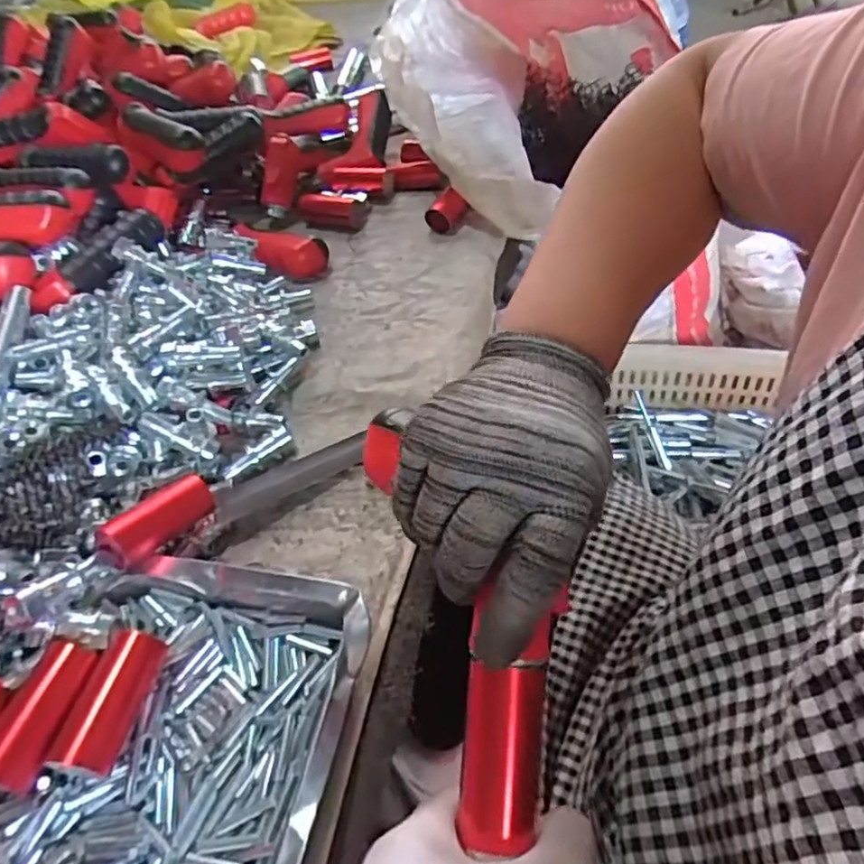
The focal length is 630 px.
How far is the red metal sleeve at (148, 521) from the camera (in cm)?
37.6
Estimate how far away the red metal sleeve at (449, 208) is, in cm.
62.1
